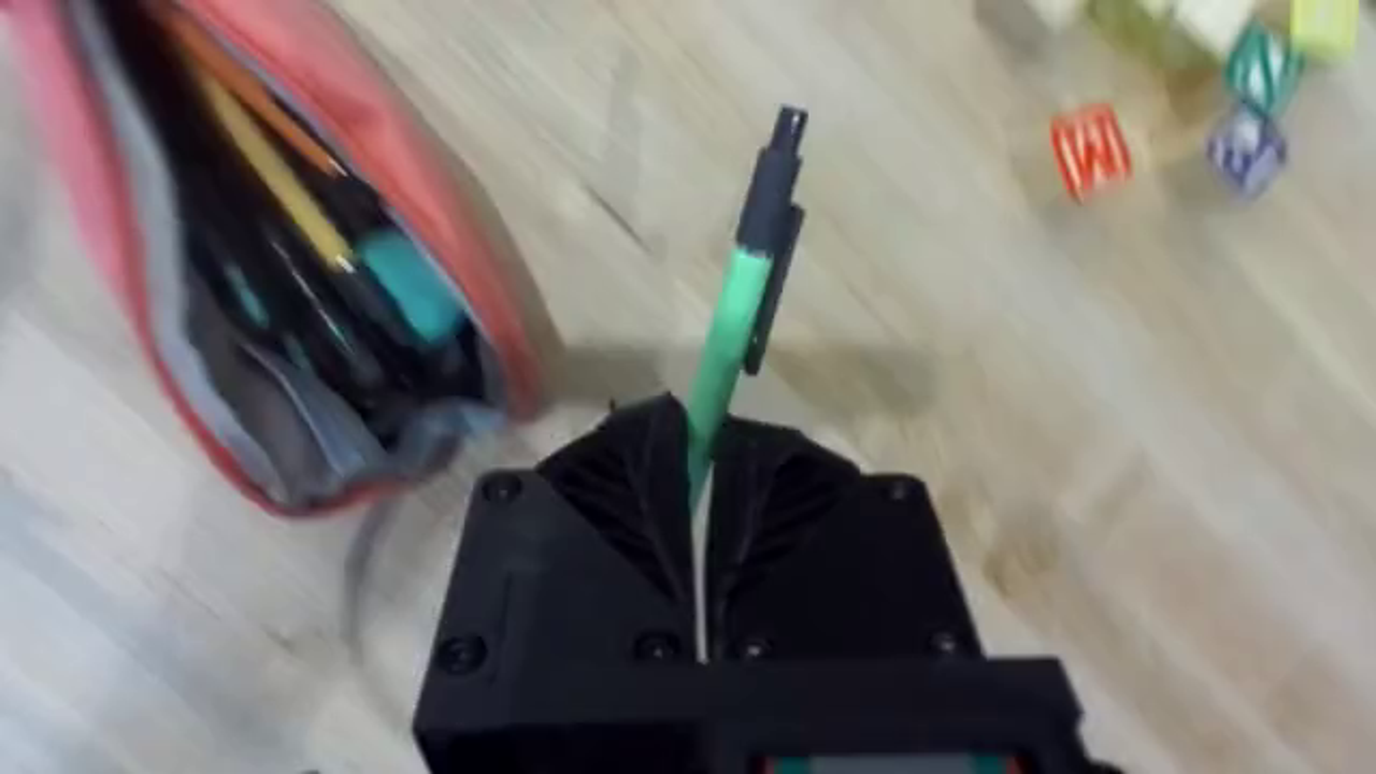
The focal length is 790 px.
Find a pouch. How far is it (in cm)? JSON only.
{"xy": [289, 439], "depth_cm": 24.3}
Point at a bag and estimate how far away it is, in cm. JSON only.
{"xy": [289, 246], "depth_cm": 27.3}
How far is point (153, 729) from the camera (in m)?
0.300
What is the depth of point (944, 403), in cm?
34.1
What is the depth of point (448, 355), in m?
0.288
